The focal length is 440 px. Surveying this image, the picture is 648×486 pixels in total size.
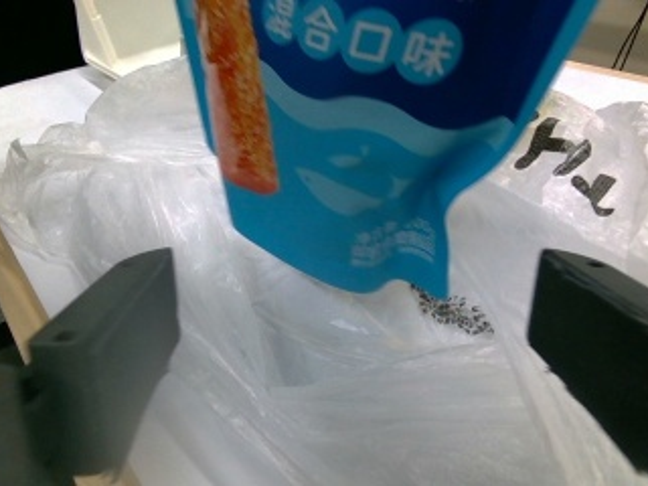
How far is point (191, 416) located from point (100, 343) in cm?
12.4

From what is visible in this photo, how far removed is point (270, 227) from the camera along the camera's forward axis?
19.2 cm

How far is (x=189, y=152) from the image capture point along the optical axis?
341mm

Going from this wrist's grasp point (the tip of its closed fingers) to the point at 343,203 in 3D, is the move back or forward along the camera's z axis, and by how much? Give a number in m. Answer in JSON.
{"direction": "forward", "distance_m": 0.045}

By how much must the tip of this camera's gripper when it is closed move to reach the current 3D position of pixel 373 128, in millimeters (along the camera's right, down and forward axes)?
(9, -41, 22)

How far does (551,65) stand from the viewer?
0.359ft

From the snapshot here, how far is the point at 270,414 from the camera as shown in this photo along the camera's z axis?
0.176 m

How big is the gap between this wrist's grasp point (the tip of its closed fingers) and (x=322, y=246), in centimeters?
6.4

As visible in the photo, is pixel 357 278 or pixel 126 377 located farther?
pixel 357 278

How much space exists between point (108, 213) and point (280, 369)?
0.176m

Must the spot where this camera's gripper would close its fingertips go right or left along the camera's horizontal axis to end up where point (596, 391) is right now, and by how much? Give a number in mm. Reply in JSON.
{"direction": "right", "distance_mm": 41}

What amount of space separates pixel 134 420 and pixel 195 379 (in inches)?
4.53

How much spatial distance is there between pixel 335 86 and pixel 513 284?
0.126m

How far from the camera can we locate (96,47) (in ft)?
1.629

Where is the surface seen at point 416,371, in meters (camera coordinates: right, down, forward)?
(0.038, 0.054, 0.185)

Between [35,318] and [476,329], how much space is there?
0.752ft

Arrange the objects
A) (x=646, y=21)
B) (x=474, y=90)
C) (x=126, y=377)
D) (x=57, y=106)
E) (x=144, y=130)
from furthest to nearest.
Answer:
(x=646, y=21), (x=57, y=106), (x=144, y=130), (x=474, y=90), (x=126, y=377)

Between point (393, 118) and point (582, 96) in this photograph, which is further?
point (582, 96)

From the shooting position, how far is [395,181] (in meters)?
0.142

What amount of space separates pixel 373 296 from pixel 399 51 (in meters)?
0.127

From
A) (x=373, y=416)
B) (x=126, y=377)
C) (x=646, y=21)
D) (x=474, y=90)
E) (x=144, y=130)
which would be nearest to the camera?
(x=126, y=377)

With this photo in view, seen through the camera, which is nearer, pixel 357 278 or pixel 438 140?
pixel 438 140

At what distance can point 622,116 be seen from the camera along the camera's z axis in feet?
0.545

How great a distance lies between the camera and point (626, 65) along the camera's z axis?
4.300ft

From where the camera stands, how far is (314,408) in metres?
0.177

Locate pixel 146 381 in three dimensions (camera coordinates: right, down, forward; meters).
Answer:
(-0.034, 0.027, 0.084)

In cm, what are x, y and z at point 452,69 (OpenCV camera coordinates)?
(3.4, -4.6, 11.6)
